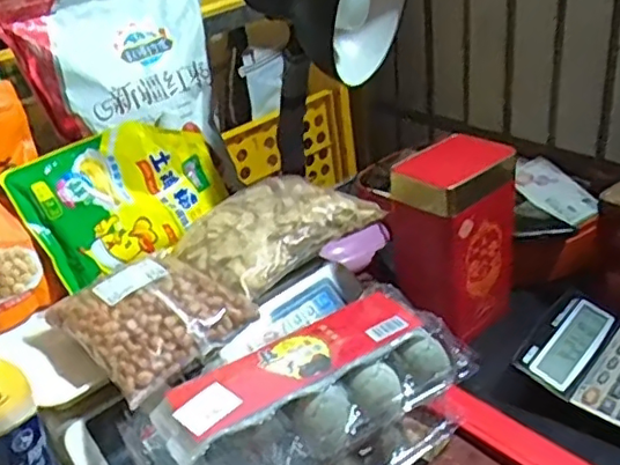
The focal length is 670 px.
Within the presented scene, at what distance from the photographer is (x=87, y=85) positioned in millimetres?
695

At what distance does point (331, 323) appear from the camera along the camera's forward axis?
52.4cm

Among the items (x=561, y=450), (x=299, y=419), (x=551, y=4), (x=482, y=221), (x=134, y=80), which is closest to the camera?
(x=299, y=419)

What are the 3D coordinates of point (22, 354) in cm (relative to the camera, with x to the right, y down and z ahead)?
(-26.2, 11.2, 60.2)

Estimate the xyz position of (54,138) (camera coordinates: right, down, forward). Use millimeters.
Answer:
(-273, -101, 708)

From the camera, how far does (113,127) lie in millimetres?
691

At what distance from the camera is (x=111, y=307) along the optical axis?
21.90 inches

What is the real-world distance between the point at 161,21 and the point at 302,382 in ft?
1.551

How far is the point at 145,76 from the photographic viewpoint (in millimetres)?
721

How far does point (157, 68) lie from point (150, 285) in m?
0.281

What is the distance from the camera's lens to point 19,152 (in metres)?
0.662

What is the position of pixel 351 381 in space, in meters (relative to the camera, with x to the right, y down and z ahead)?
(0.029, 0.107, 0.488)

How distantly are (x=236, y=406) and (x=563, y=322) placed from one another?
0.338m

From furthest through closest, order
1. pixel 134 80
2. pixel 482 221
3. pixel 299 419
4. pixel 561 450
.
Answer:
pixel 134 80
pixel 482 221
pixel 561 450
pixel 299 419

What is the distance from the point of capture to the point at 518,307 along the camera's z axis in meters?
0.761

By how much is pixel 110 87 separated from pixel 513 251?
45.6 cm

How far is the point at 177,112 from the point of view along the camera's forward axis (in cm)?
71.9

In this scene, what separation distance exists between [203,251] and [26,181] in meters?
0.185

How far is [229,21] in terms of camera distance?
947 millimetres

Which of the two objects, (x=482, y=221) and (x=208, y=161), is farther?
(x=208, y=161)

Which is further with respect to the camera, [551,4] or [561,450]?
[551,4]

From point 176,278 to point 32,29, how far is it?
320 millimetres

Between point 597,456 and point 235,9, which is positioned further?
point 235,9
